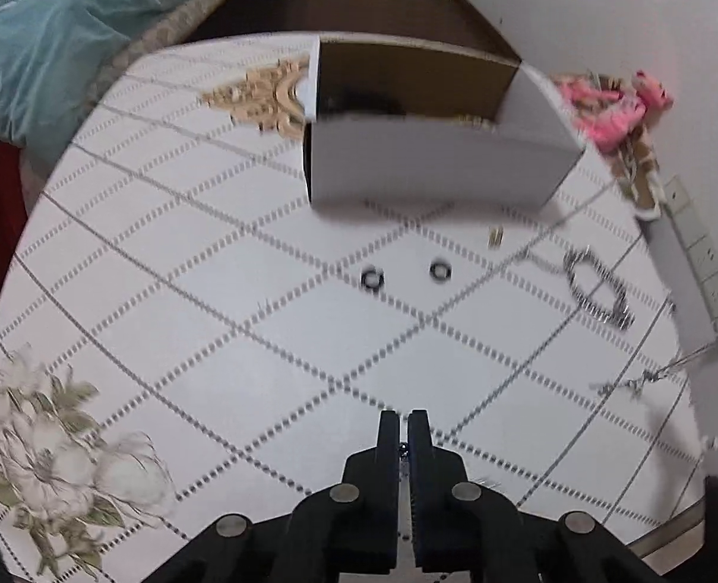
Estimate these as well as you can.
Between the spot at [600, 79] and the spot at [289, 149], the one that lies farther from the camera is the spot at [600, 79].
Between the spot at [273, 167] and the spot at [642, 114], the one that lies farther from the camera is the spot at [642, 114].
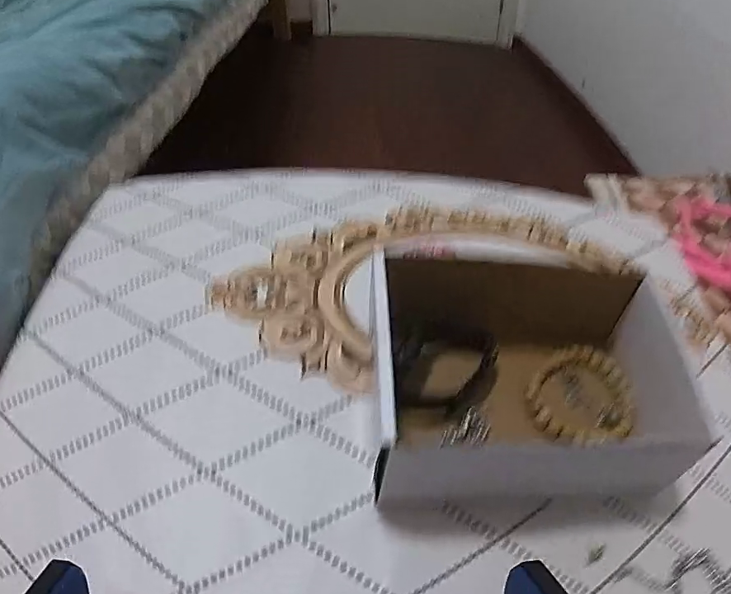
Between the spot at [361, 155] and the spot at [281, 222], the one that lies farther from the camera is the spot at [361, 155].
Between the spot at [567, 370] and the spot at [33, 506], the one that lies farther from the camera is the spot at [567, 370].
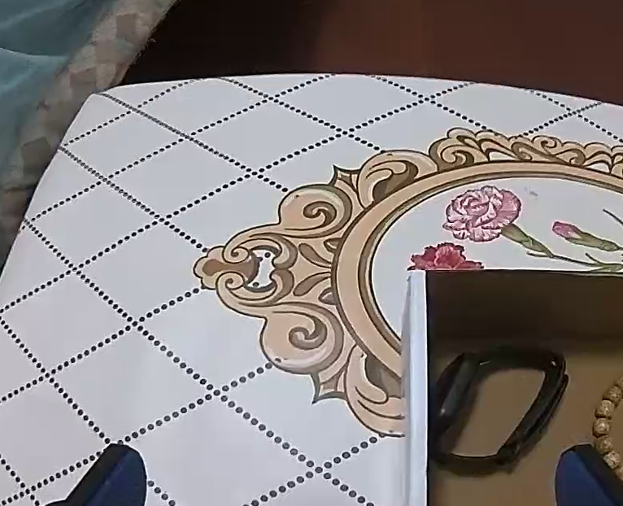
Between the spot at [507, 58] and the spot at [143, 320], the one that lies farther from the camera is the spot at [507, 58].
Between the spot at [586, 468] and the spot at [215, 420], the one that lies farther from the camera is the spot at [215, 420].
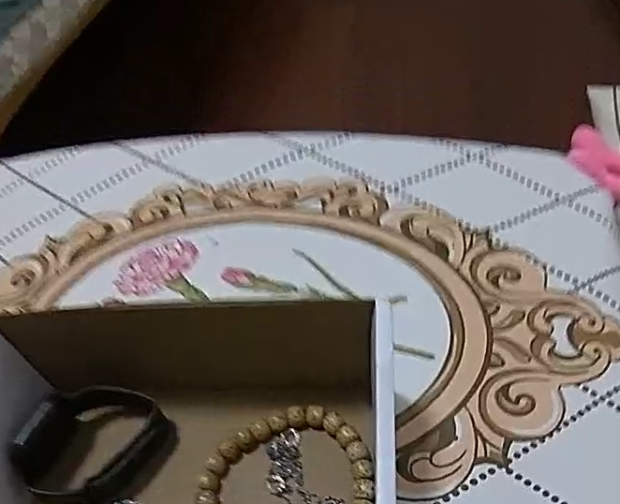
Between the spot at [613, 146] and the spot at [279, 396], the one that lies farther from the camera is the spot at [613, 146].
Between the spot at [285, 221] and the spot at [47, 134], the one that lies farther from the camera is the spot at [47, 134].
